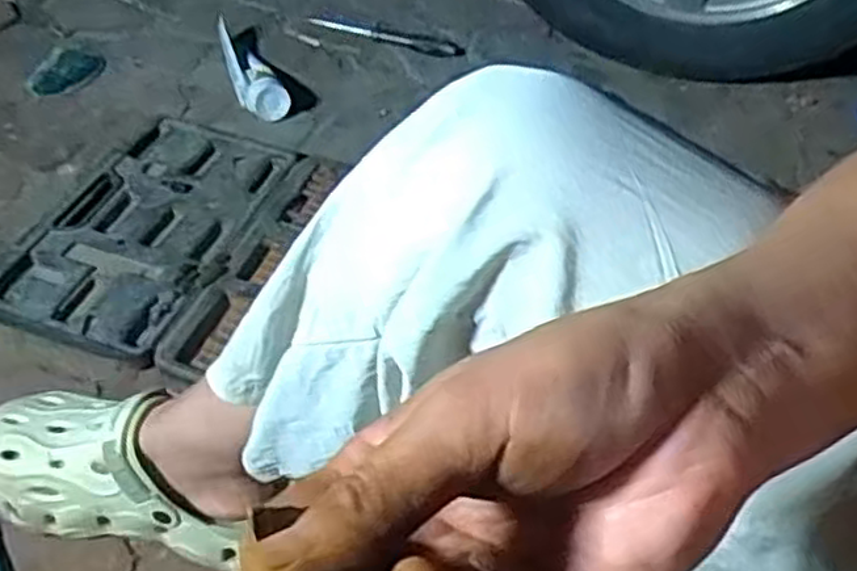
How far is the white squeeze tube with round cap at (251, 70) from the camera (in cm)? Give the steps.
Endpoints: (216, 26), (291, 107)
Physical span ~ 14.3 cm
Span in the image = sqrt((291 - 216)**2 + (107 - 26)**2) = 110 px
Focal length ~ 890 px
Distance from the camera = focal length * physical span / span in the image = 890 * 14.3 / 110 = 115.7 cm
